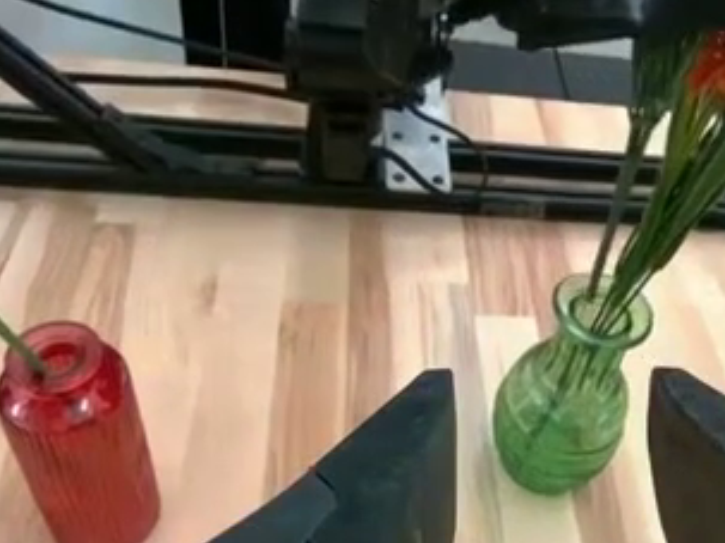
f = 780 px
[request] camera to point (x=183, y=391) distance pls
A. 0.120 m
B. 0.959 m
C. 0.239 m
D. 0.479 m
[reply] D. 0.479 m
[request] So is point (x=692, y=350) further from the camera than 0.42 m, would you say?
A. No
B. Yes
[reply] B. Yes
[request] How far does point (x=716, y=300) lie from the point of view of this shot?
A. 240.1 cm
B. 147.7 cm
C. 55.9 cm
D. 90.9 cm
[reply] C. 55.9 cm
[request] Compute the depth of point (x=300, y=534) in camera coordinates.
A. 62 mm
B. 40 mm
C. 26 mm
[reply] A. 62 mm
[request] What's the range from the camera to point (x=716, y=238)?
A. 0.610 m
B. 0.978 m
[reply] A. 0.610 m
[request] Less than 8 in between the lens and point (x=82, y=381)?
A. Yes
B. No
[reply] B. No
